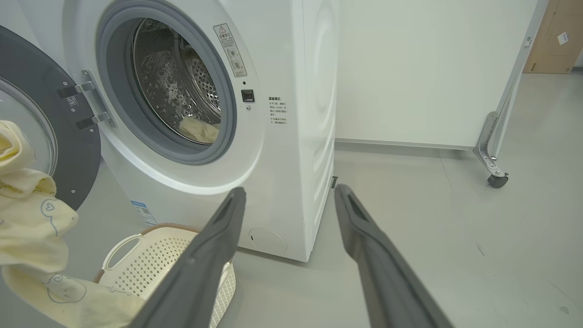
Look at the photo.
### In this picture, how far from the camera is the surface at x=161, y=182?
Depth: 59.0 cm.

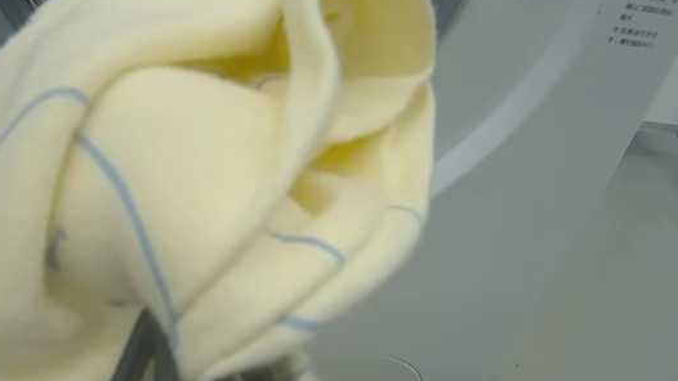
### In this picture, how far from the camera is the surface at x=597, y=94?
Depth: 42.9 cm.

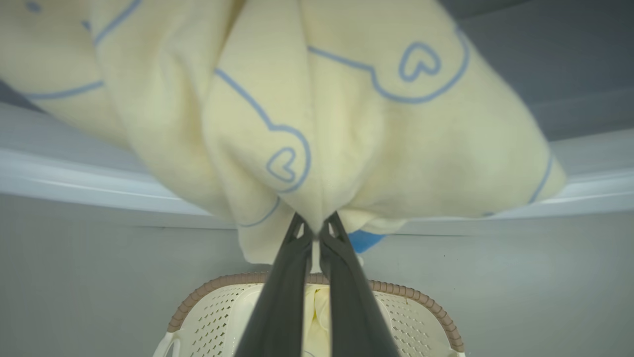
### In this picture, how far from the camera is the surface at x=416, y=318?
Depth: 24.6 cm.

